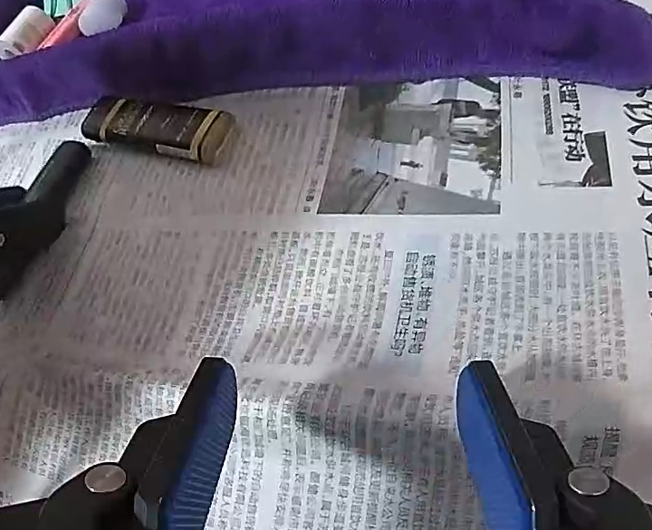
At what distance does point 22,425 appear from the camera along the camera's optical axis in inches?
6.85

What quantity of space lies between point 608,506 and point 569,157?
0.416 ft

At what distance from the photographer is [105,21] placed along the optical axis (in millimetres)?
267

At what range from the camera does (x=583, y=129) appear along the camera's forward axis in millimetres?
169

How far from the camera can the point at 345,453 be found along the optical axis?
142 millimetres

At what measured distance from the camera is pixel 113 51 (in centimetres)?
22.0

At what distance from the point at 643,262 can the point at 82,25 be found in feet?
0.95

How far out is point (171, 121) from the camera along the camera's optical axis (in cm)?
21.6

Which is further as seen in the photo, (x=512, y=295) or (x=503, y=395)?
(x=512, y=295)

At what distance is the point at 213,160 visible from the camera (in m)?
0.21

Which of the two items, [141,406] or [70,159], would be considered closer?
[141,406]

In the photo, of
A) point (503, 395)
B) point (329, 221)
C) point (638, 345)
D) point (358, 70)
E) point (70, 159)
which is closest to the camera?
point (503, 395)

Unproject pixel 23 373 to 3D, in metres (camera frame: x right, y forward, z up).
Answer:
(-0.114, 0.185, -0.042)

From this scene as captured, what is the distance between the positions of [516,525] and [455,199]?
0.380 ft

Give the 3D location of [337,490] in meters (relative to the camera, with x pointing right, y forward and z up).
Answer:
(0.003, 0.138, -0.059)

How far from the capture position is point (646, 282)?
139mm

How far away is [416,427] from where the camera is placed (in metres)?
0.14

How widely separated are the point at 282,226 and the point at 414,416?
79mm

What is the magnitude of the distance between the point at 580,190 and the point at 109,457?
17.1 cm

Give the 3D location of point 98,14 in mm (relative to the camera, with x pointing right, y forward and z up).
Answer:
(-126, 264, 135)

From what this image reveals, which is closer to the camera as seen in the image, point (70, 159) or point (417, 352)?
point (417, 352)

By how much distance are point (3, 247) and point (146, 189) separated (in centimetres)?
6.3

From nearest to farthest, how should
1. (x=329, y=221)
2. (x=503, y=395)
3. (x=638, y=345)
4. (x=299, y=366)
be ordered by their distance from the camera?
1. (x=503, y=395)
2. (x=638, y=345)
3. (x=299, y=366)
4. (x=329, y=221)
